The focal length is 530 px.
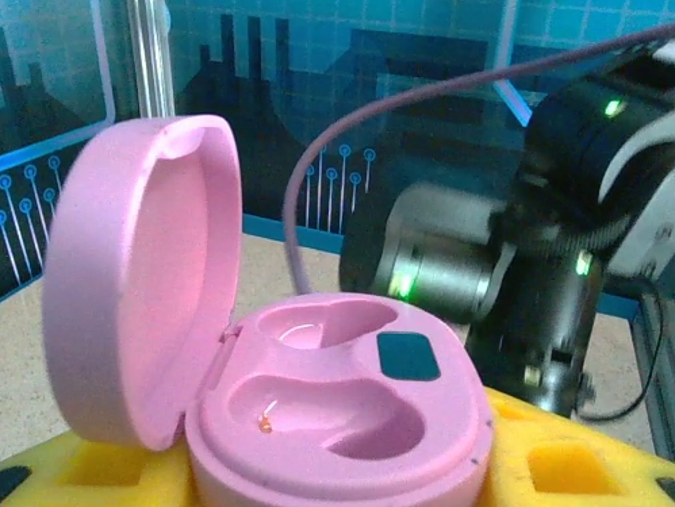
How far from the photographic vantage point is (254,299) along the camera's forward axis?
64.4cm

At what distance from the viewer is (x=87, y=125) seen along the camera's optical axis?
70.5cm

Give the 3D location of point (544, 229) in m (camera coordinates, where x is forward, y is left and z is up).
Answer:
(0.218, -0.086, 0.010)

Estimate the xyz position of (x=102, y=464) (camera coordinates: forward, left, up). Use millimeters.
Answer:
(65, 29, -26)

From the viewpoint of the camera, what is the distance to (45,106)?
2.095 ft

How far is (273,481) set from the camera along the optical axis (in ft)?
0.175

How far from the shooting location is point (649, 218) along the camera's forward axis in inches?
7.92

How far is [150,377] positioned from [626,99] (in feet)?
0.723

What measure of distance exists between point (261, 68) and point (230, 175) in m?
0.688

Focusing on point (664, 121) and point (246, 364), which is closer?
point (246, 364)

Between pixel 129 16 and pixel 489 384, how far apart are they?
717 millimetres

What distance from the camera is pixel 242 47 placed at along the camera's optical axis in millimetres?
723

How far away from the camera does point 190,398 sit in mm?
69

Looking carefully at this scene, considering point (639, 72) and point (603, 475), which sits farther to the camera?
point (639, 72)

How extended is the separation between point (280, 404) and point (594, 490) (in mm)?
40

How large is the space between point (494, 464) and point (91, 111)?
768mm

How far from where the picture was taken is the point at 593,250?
0.726 feet

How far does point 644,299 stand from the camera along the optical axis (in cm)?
67.1

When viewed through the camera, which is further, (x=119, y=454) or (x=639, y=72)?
(x=639, y=72)

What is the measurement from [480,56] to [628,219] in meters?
0.475

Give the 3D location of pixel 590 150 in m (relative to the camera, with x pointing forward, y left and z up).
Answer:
(0.213, -0.103, 0.042)

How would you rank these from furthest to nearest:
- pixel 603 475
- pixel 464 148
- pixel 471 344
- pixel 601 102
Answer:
pixel 464 148
pixel 471 344
pixel 601 102
pixel 603 475

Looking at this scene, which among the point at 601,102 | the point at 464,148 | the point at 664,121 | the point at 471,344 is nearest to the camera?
the point at 664,121
